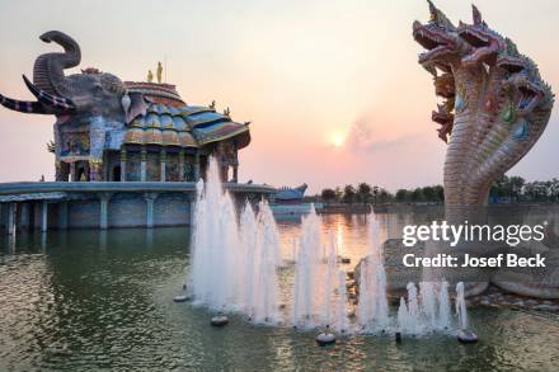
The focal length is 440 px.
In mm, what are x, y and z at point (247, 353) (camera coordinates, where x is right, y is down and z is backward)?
(-643, 3442, -9476)

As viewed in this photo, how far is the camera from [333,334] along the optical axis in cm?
1030

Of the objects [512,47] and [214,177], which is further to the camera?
[214,177]

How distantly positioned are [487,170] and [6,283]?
1730 cm

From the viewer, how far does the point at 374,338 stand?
33.0 ft

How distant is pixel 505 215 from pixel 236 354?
34.4 ft

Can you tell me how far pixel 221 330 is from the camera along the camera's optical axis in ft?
36.5

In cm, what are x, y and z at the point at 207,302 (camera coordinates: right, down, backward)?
(-210, 346, -1371)

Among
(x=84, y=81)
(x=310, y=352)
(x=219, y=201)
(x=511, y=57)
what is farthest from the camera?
(x=84, y=81)

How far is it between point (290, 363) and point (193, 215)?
113 ft

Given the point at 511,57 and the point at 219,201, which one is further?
the point at 219,201

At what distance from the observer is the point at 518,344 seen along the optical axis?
9.31 metres

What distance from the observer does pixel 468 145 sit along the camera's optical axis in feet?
44.3

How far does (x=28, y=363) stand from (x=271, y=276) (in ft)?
20.6

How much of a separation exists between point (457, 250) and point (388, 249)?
295 cm

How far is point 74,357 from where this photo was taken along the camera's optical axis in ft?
31.5

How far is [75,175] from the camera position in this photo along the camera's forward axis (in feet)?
146

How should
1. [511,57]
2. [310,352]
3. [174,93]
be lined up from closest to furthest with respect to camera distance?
[310,352], [511,57], [174,93]

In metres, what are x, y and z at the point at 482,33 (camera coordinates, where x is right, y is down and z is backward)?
(6.32, -4.75, -13.09)

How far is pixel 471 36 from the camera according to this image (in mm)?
13252

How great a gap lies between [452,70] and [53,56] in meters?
37.6

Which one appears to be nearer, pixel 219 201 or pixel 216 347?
pixel 216 347

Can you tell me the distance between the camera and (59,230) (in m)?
39.0
